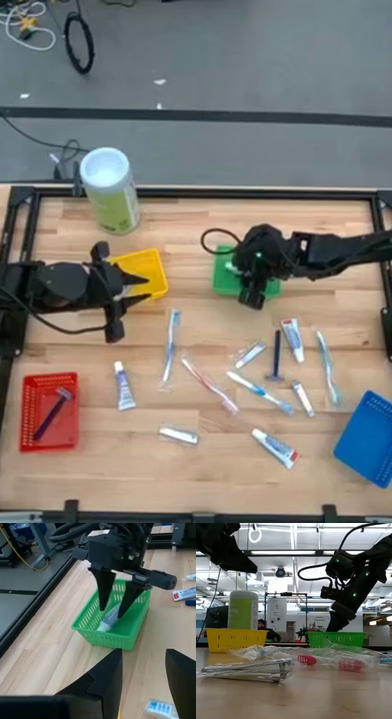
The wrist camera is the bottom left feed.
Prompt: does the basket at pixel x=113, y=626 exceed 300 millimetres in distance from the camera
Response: Yes.

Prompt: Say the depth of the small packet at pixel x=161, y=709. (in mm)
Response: About 252 millimetres.

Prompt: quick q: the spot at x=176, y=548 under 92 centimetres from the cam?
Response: Yes.

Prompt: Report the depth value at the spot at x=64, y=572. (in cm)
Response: About 61.3 centimetres.

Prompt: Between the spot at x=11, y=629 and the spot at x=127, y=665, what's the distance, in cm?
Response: About 27.8 centimetres.

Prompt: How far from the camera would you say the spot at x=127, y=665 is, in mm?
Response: About 331 millimetres.

